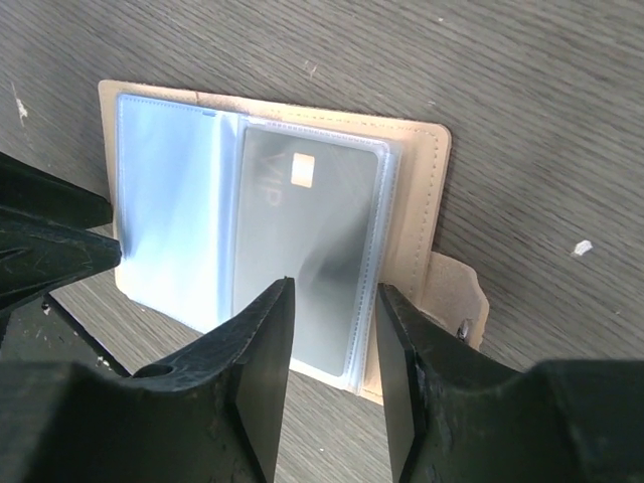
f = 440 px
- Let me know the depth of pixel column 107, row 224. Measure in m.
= 0.226
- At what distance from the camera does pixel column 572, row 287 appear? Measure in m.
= 0.124
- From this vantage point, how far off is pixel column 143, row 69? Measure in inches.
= 7.5
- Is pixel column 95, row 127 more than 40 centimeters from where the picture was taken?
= no
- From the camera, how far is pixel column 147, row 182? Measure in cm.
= 19.4
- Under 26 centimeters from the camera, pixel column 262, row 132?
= yes
